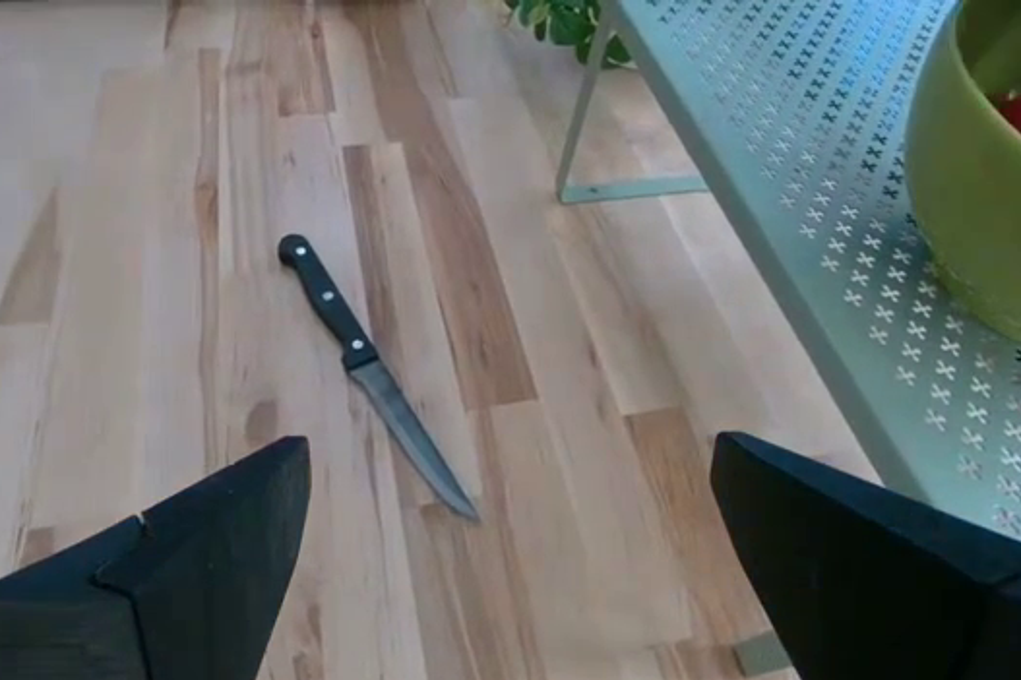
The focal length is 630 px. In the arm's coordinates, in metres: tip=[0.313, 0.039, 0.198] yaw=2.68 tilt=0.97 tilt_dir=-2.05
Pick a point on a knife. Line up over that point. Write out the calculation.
Knife: pixel (363, 365)
Where the gripper would land: (477, 661)
Offset right in the picture: about -0.064 m
Offset up in the picture: about 0.150 m
Picture right, in the arm's axes = (cos(yaw), sin(yaw)) = (cos(2.68), sin(2.68)) = (-0.895, 0.445)
Picture up, in the arm's axes = (-sin(yaw), cos(yaw)) = (-0.445, -0.895)
Move = offset right * picture right + offset up * picture up = -0.064 * (-0.895, 0.445) + 0.150 * (-0.445, -0.895) = (-0.009, -0.163) m
Target = tip + move = (0.313, 0.039) + (-0.009, -0.163) = (0.304, -0.124) m
Length of the move = sqrt((-0.009)^2 + (-0.163)^2) = 0.163 m
Lined up already (within 0.02 m)? 0.163 >= 0.02, so no
